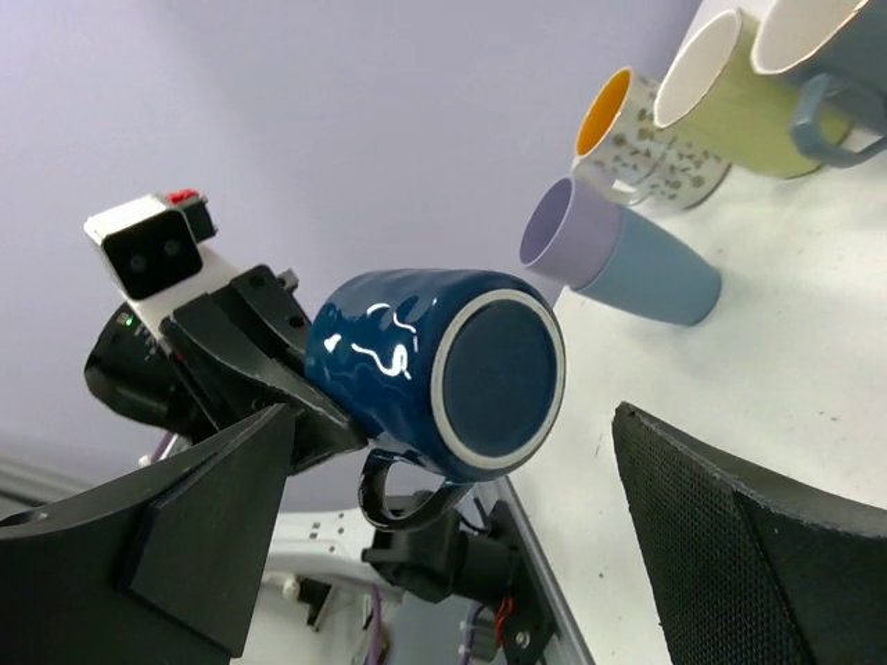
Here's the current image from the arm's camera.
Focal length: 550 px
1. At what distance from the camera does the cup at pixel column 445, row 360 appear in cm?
18
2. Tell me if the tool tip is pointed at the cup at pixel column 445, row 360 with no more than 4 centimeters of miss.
Yes.
